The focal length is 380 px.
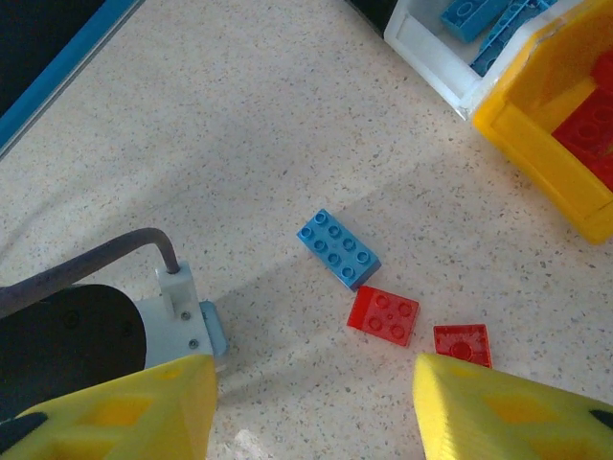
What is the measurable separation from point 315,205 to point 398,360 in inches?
5.70

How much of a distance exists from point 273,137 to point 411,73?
144 mm

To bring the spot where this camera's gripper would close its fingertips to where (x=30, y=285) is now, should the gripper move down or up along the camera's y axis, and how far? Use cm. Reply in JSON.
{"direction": "up", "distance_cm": 1.8}

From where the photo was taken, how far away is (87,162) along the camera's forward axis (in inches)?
18.00

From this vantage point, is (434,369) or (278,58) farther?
(278,58)

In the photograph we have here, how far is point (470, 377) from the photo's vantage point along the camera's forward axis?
76 mm

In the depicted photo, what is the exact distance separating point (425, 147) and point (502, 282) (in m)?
0.13

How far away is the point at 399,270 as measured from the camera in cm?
28.7

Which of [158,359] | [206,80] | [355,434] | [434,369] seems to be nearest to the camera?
[434,369]

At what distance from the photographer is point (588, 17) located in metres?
0.23

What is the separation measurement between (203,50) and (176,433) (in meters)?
0.48

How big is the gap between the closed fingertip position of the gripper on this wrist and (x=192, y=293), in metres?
0.16

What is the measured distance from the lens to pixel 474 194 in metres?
0.29

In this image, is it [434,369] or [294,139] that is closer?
[434,369]

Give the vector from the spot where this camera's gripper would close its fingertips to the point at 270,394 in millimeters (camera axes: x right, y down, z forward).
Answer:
(-30, 88, 193)

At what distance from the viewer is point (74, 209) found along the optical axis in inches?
17.13

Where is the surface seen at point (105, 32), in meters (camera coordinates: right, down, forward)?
(-0.322, -0.321, 0.590)

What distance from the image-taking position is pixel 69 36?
1.965 ft

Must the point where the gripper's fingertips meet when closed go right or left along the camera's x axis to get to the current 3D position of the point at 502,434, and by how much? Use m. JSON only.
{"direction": "right", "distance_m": 0.028}

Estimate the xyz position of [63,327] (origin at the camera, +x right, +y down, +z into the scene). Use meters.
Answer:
(-0.087, 0.033, 0.133)

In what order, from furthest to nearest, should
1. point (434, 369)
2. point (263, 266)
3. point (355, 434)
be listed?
point (263, 266)
point (355, 434)
point (434, 369)

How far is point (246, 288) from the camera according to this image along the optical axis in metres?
0.33

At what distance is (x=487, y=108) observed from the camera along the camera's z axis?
0.27 m

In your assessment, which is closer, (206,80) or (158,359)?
(158,359)

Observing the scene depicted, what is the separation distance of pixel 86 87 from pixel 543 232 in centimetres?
57.5

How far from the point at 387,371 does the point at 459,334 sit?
0.193ft

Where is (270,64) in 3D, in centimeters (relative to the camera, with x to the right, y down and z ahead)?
(-4.1, -18.7, 41.2)
